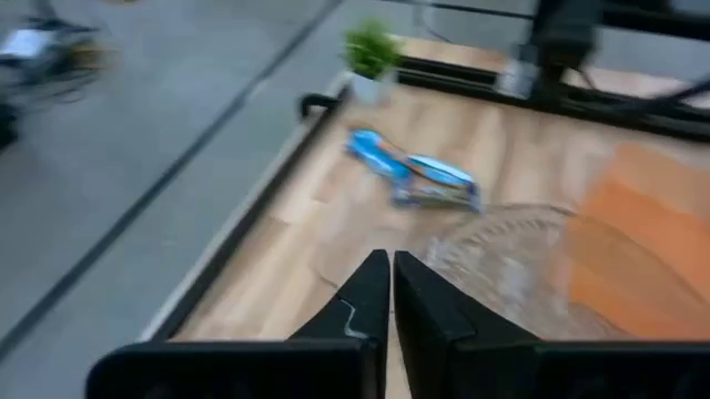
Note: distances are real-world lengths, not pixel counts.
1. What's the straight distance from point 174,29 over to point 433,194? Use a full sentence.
The vector from point 174,29 to point 433,194 has a length of 2958 millimeters.
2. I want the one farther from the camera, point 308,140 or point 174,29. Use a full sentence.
From the camera's viewpoint, the farther of point 308,140 and point 174,29 is point 174,29.
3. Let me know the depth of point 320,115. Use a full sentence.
From the lens, point 320,115 is about 678 millimeters away.
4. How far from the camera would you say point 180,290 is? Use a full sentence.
The picture puts point 180,290 at a depth of 483 millimeters.
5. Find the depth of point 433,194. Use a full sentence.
From the lens, point 433,194 is about 542 millimeters away.
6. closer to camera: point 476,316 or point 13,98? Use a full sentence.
Checking point 476,316 against point 13,98, the one with less depth is point 476,316.
